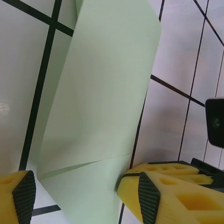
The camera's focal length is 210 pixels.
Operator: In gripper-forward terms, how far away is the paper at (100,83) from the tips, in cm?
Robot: 5.6
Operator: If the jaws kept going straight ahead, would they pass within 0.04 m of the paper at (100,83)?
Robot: yes
